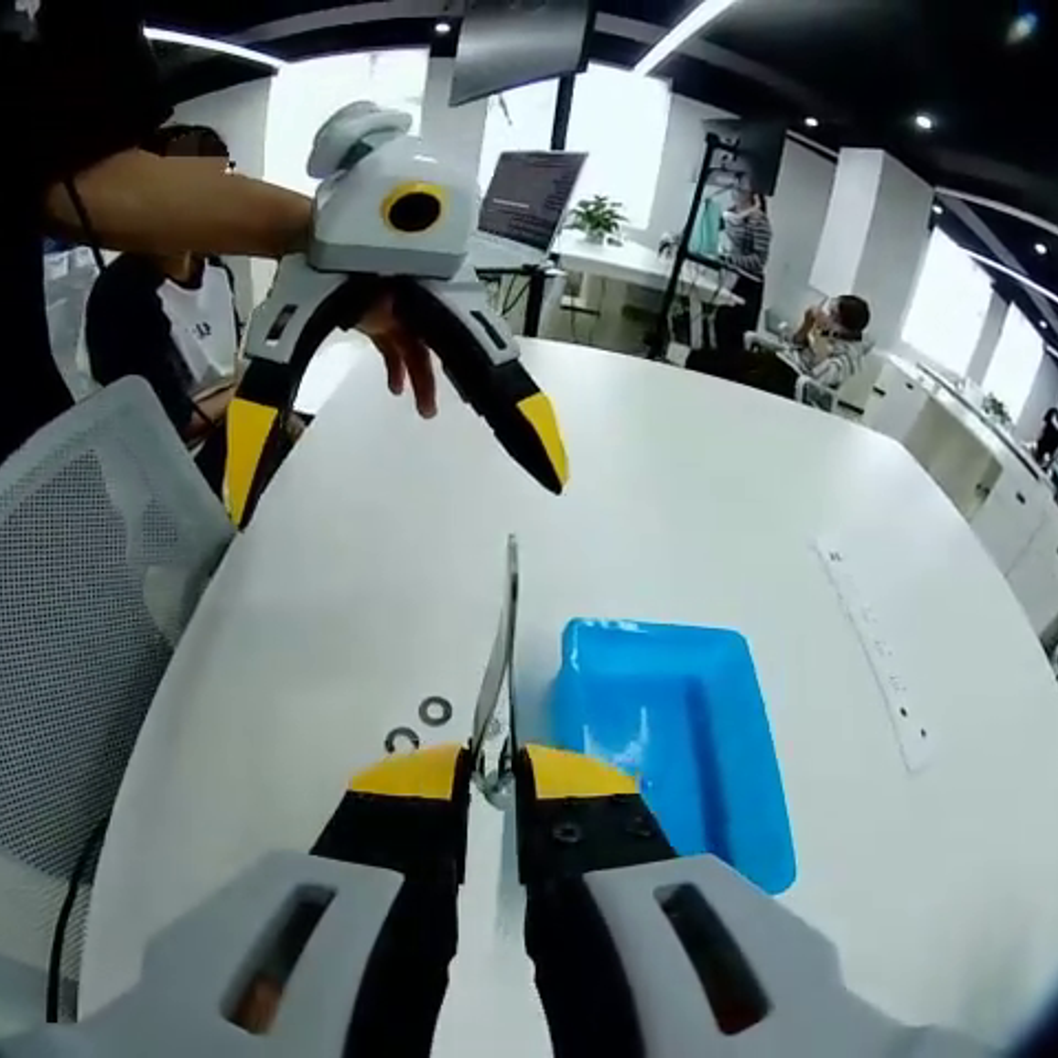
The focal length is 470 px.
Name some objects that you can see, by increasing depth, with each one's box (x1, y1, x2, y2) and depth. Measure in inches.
1. metal washer: [417, 697, 454, 727]; 10.4 in
2. blue plastic tray: [551, 619, 796, 895]; 10.9 in
3. computer monitor: [478, 150, 586, 253]; 30.4 in
4. green potted plant: [571, 196, 626, 242]; 97.5 in
5. white cabinet: [835, 350, 888, 421]; 109.2 in

